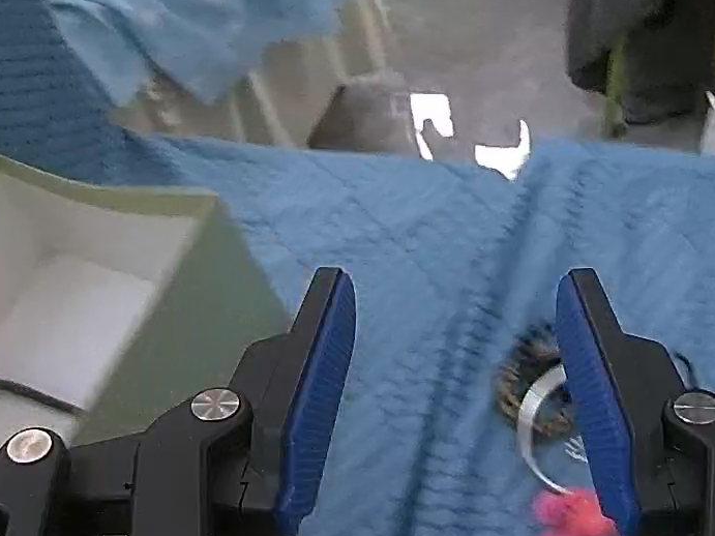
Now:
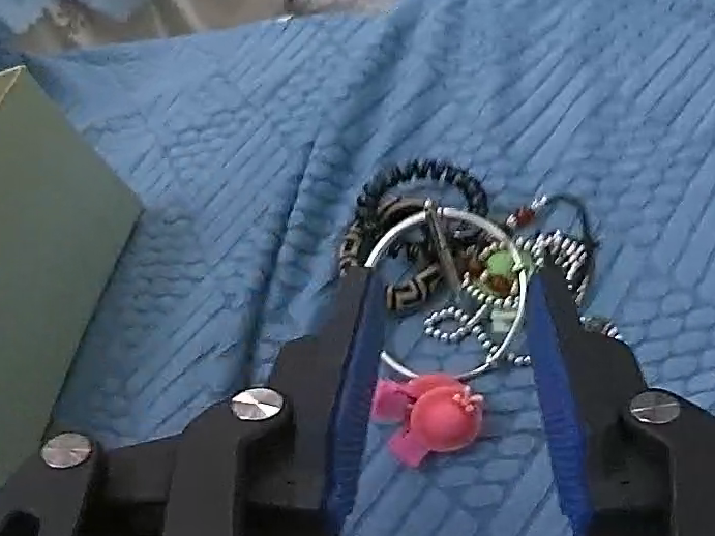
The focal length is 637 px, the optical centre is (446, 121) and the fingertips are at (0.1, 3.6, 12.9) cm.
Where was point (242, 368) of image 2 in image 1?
[415, 478]
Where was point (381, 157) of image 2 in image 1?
[526, 308]
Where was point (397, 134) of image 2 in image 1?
[539, 288]
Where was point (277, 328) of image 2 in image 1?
[443, 446]
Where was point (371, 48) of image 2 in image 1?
[512, 207]
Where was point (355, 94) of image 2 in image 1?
[502, 249]
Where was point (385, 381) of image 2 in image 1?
[544, 493]
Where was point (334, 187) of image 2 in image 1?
[487, 329]
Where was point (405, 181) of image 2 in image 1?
[550, 332]
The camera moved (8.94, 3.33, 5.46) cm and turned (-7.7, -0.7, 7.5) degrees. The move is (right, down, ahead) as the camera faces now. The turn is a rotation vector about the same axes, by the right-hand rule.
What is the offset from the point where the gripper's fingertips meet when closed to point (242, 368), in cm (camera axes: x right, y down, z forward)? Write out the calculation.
In image 1: (415, 478)
Lens distortion: too large to triangulate
Estimated depth ~ 23.4 cm
Right of the camera ~ -8.2 cm
Down from the camera ~ 10.0 cm
From the fingertips = (right, down, depth) - fingertips = (-8.2, 10.0, 23.4) - (0.1, 3.6, 12.9) = (-8.3, 6.4, 10.5) cm
Would the fingertips close on that exact spot? no
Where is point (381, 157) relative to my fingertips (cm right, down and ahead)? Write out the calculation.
In image 1: (526, 308)
Lens distortion: small
Without the rotation = (526, 308) rotated by (7.7, 0.7, -7.5) degrees = (549, 206)
Disparity in x = 549 - 381 = 168 px
Pixels from centre = 549 - 446 = 103 px
Depth = (focal length * move right - pixels from centre * move ahead) / disparity = (637 * 8.94 - 103 * 5.46) / 168 = (5694.78 - 562.38) / 168 = 5132.4 / 168 = 30.5 cm
Right of the camera = (x - centre x) * depth / focal length = (381 - 446) * 30.5 / 637 = -3.1 cm
Down from the camera = (y - centre y) * depth / focal length = (157 - 121) * 30.5 / 637 = 1.7 cm
From the fingertips = (right, down, depth) - fingertips = (-3.1, 1.7, 30.5) - (0.1, 3.6, 12.9) = (-3.2, -1.9, 17.6) cm
Would the fingertips close on that exact spot? no
